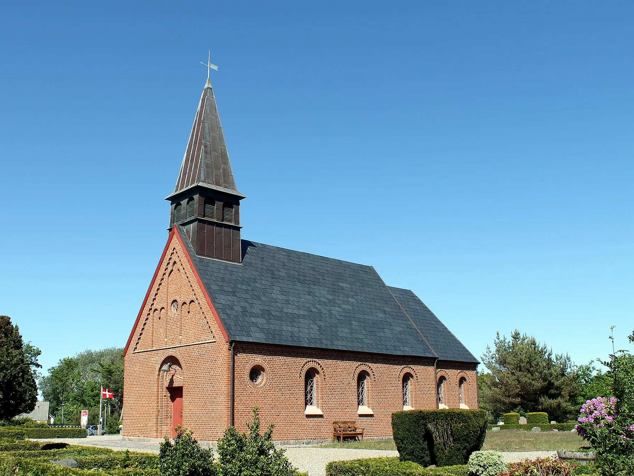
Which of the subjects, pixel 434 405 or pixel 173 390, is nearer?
pixel 173 390

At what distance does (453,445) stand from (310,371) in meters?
11.6

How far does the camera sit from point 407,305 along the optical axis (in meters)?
37.0

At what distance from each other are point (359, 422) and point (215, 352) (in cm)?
845

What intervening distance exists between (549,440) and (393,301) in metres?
12.2

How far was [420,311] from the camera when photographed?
37.6 metres

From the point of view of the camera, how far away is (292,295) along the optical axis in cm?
2962

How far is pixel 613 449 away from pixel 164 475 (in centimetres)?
817

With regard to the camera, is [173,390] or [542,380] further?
[542,380]

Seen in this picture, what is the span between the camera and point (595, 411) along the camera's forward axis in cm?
1334

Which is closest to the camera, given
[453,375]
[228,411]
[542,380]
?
[228,411]

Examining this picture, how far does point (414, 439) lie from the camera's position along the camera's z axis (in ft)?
55.8

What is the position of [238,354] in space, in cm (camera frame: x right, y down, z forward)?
(-332, 493, 2451)

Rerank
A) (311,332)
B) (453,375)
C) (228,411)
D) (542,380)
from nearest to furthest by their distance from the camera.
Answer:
(228,411) → (311,332) → (453,375) → (542,380)

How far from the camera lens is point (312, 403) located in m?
27.2

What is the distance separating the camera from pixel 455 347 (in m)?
36.2

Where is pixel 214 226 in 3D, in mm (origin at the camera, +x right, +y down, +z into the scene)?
(-5092, -566, 28711)

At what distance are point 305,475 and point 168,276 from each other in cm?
1781

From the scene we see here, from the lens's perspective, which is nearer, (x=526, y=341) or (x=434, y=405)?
(x=434, y=405)

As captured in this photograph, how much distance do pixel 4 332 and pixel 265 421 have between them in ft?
38.1

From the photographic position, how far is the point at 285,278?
3056 cm

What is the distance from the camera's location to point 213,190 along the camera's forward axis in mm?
28756

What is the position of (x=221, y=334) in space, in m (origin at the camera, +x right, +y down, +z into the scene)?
(-4.07, 4.13, 24.66)
